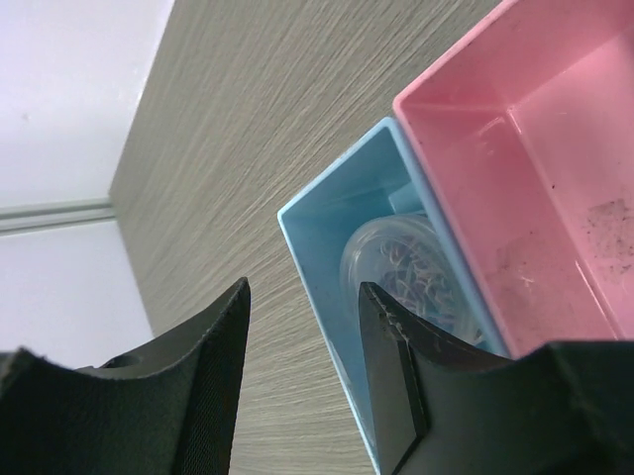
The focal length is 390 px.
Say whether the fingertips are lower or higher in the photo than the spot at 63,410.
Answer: higher
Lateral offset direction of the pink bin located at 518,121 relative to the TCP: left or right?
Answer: right
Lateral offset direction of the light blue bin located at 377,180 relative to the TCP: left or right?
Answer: right
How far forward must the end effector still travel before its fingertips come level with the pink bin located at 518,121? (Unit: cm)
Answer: 5.1
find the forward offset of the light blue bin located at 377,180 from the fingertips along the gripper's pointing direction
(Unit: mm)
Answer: 49
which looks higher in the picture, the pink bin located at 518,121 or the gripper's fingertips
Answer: the pink bin located at 518,121
